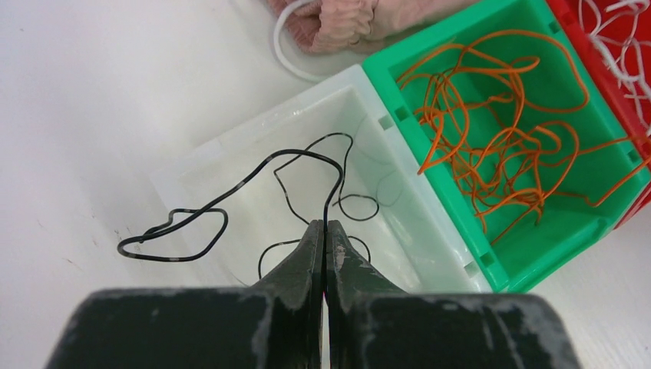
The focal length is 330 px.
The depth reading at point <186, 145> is 23.4 cm.
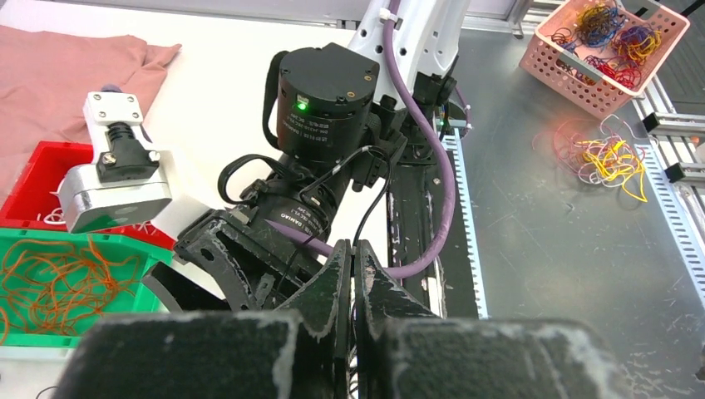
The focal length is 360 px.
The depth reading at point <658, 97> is 72.4 cm.
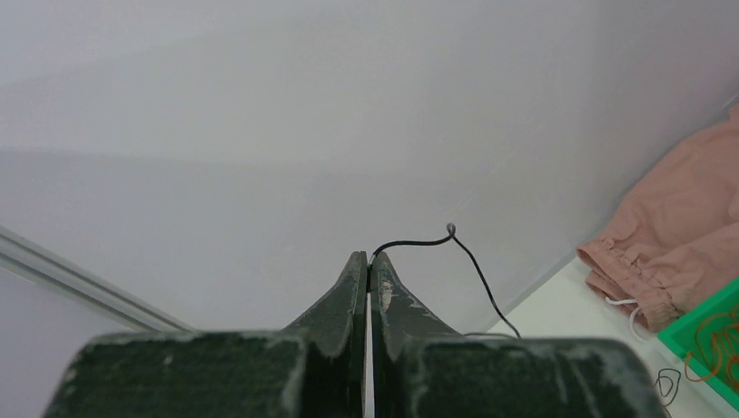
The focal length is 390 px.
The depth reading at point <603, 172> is 67.2 cm.
